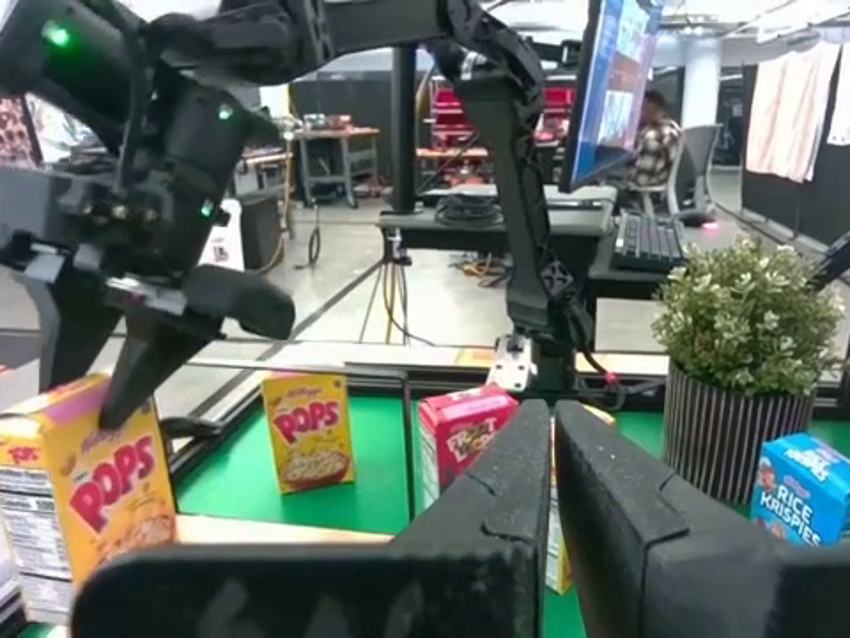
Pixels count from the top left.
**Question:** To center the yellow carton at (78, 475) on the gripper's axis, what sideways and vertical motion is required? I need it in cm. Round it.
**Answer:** left: 23cm and down: 12cm

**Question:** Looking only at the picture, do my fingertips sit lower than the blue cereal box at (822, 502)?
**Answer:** no

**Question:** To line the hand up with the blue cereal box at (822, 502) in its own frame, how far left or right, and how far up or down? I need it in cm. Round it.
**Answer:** right: 19cm and down: 17cm

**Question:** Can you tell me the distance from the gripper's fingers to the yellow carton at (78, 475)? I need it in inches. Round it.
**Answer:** 12in

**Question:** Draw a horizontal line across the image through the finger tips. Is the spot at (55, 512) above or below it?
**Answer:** below

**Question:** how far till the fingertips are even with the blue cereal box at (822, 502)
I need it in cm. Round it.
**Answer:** 20cm

